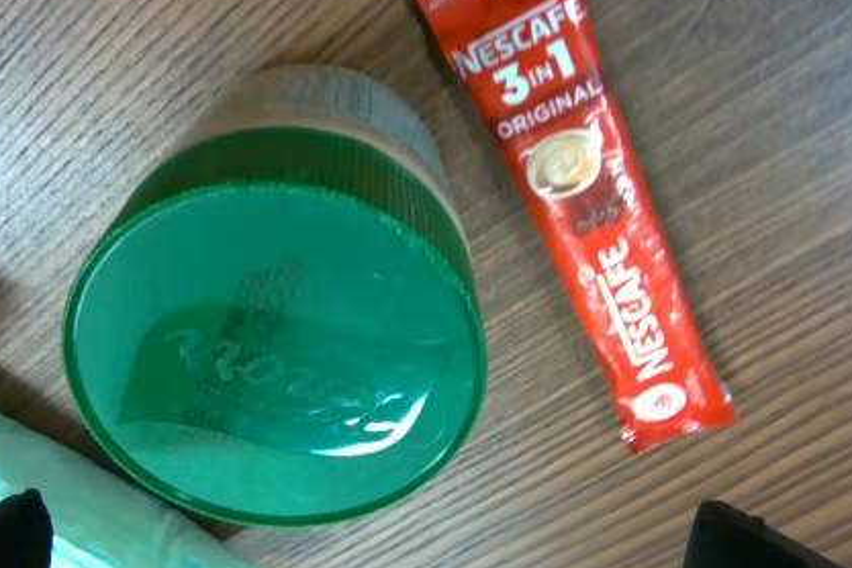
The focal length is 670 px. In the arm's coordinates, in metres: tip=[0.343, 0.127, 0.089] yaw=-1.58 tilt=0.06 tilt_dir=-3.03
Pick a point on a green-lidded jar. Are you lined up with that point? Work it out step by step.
Green-lidded jar: pixel (274, 299)
Going straight down, the gripper lands at: (366, 455)
Gap right in the picture ≈ -0.013 m
Gap up in the picture ≈ 0.028 m
Picture right, in the arm's axes = (cos(yaw), sin(yaw)) = (cos(-1.58), sin(-1.58)) = (-0.009, -1.000)
Picture up, in the arm's axes = (-sin(yaw), cos(yaw)) = (1.000, -0.009)
Move = gap right * picture right + gap up * picture up = -0.013 * (-0.009, -1.000) + 0.028 * (1.000, -0.009) = (0.028, 0.013) m
Target = tip + move = (0.343, 0.127) + (0.028, 0.013) = (0.371, 0.140) m
Distance to move = sqrt(0.028^2 + 0.013^2) = 0.031 m
Lined up (within 0.02 m)? 0.031 >= 0.02, so no
